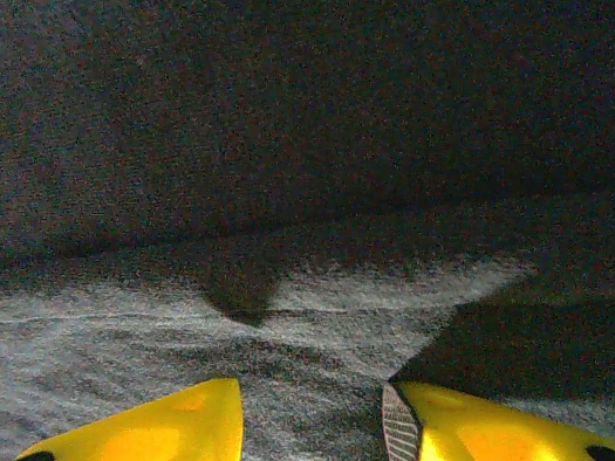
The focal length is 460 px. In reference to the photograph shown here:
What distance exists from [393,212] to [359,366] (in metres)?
0.034

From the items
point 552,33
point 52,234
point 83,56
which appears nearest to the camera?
point 552,33

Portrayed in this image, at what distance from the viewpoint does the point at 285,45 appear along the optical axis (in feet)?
0.199

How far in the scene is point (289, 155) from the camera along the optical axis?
0.070 m

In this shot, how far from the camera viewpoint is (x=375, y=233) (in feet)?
0.229

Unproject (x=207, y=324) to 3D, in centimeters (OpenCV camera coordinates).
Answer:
(-2.0, 1.9, 9.5)

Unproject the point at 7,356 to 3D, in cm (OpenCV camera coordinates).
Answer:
(-8.9, 3.7, 13.5)

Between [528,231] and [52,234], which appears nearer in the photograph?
[528,231]

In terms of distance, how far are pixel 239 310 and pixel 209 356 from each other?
0.022 metres

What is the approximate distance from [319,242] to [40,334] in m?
0.089

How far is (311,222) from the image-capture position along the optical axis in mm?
76

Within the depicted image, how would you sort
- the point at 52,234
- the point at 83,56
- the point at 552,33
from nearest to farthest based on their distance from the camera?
the point at 552,33, the point at 83,56, the point at 52,234

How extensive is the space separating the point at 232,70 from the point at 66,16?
0.027 metres

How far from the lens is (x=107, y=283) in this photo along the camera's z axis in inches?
3.75

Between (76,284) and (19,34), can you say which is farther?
(76,284)

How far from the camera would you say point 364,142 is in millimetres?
65

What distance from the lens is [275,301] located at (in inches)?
3.23

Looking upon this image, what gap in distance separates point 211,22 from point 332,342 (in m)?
0.058

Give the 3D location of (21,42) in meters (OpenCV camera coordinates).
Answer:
(-0.046, -0.030, 0.073)

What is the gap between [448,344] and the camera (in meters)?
0.081

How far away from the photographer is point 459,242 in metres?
0.064

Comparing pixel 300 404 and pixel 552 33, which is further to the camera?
pixel 300 404

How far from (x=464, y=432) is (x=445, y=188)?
0.120 ft
